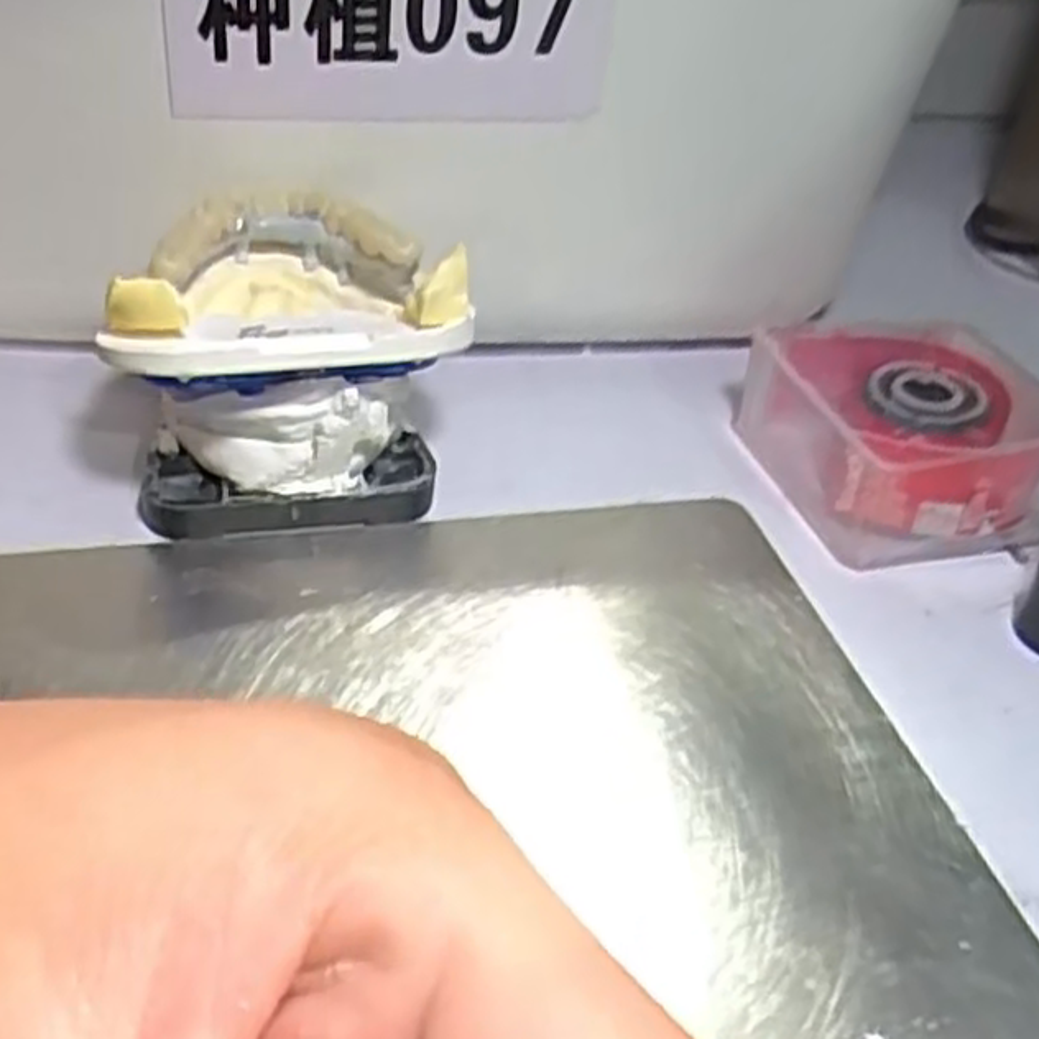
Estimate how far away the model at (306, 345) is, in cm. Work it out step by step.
Edge pixels: (95, 338), (474, 336)
Physical size ≈ 8.8 cm
Apparent size = √((474 - 95)² + (338 - 336)²) = 379 px
Focal length ≈ 1170 px
Depth = focal length × physical size / apparent size = 1170 × 8.8 / 379 = 27.2 cm
